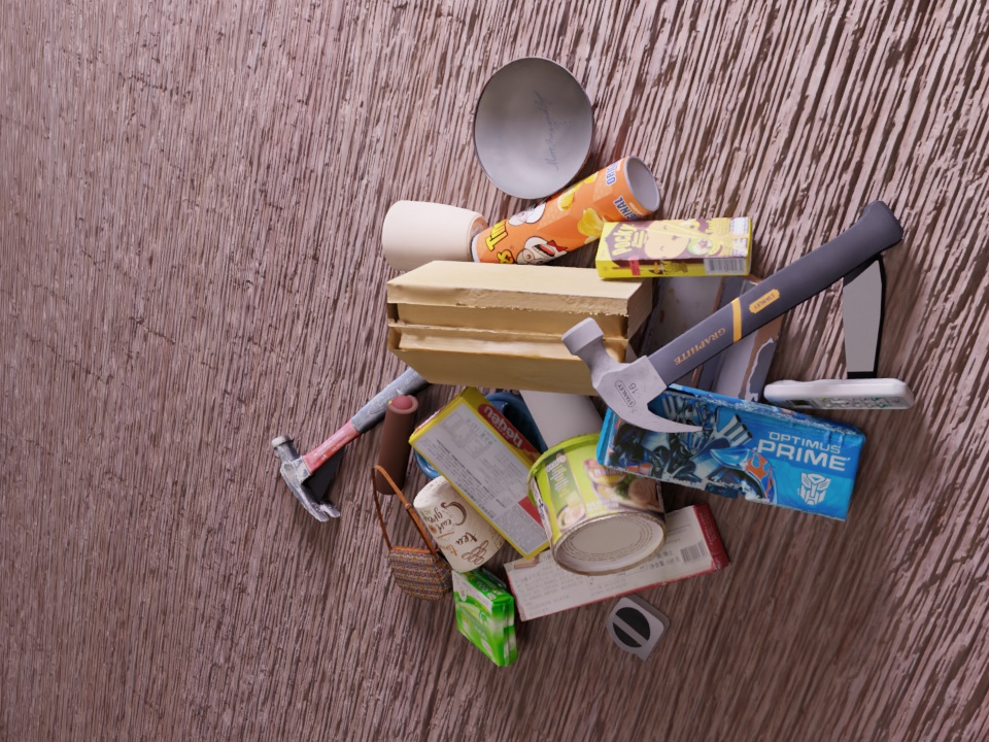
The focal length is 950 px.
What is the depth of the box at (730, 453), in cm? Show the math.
Edges: (603, 419), (856, 478)
True size parallel to the image plane ≈ 24.6 cm
Apparent size = sqrt((856 - 603)^2 + (478 - 419)^2) = 260 px
Depth = focal length * true size / apparent size = 950 * 24.6 / 260 = 89.9 cm
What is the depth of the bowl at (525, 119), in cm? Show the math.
Edges: (532, 57), (532, 199)
True size parallel to the image plane ≈ 15.3 cm
Apparent size = 199 - 57 = 142 px
Depth = focal length * true size / apparent size = 950 * 15.3 / 142 = 102.4 cm
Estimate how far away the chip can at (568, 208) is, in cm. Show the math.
Edges: (472, 260), (650, 171)
True size parallel to the image plane ≈ 21.4 cm
Apparent size = sqrt((650 - 472)^2 + (260 - 171)^2) = 199 px
Depth = focal length * true size / apparent size = 950 * 21.4 / 199 = 102.2 cm
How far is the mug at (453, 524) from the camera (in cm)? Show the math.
Edges: (419, 491), (487, 562)
True size parallel to the image plane ≈ 11.9 cm
Apparent size = sqrt((487 - 419)^2 + (562 - 491)^2) = 98 px
Depth = focal length * true size / apparent size = 950 * 11.9 / 98 = 115.4 cm
